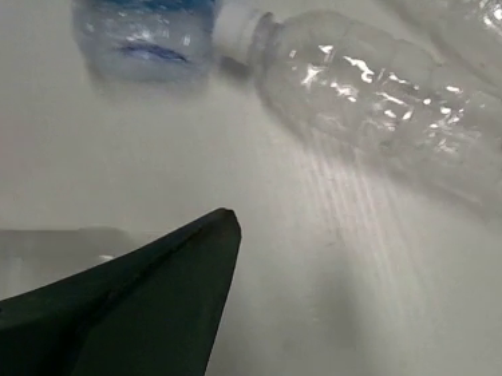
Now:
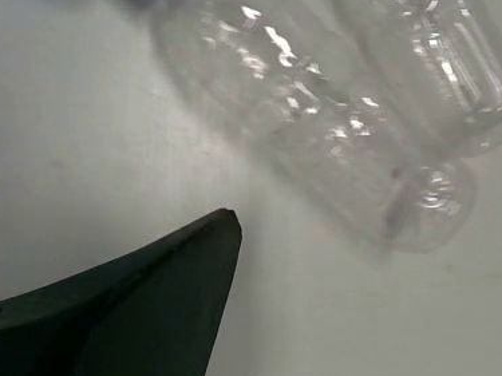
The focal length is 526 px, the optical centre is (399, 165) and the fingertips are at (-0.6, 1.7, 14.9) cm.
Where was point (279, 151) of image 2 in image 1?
[391, 159]
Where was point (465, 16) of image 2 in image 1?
out of view
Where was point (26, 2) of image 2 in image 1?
[163, 104]
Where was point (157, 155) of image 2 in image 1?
[293, 193]
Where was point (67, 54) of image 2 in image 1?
[203, 134]
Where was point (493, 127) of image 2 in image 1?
out of view
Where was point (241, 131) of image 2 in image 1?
[354, 152]
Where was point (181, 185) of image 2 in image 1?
[319, 212]
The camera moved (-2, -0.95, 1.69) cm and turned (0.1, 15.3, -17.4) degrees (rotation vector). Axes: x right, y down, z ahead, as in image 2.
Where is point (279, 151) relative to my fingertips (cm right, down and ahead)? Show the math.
In image 1: (391, 159)
Lens distortion: small
Corrected for the turn = (391, 159) rotated by (-0.1, -15.3, 17.4) degrees = (251, 136)
Parallax in x = 251 - 279 = -28 px
Pixels from centre = 251 - 399 = -148 px
Depth = (focal length * move right - pixels from centre * move ahead) / parallax = (526 * (-2) - (-148) * 1.69) / (-28) = (-1052 - (-250.12)) / (-28) = -801.88 / (-28) = 28.6 cm
Right of the camera = (x - centre x) * depth / focal length = (279 - 399) * 28.6 / 526 = -6.5 cm
Down from the camera = (y - centre y) * depth / focal length = (151 - 165) * 28.6 / 526 = -0.8 cm
Offset = (right, down, depth) - fingertips = (-6.5, -0.8, 28.6) - (-0.6, 1.7, 14.9) = (-5.9, -2.5, 13.7) cm
Would the fingertips close on that exact spot? no
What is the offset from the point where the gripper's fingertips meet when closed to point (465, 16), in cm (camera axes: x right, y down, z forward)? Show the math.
In image 1: out of view, so can't triangulate
Depth by eye: about 29.8 cm
Right of the camera = (x - centre x) * depth / focal length = (465 - 399) * 29.8 / 526 = 3.7 cm
Down from the camera = (y - centre y) * depth / focal length = (16 - 165) * 29.8 / 526 = -8.4 cm
Offset = (right, down, depth) - fingertips = (3.7, -8.4, 29.8) - (-0.6, 1.7, 14.9) = (4.3, -10.1, 14.9) cm
Would the fingertips close on that exact spot? no
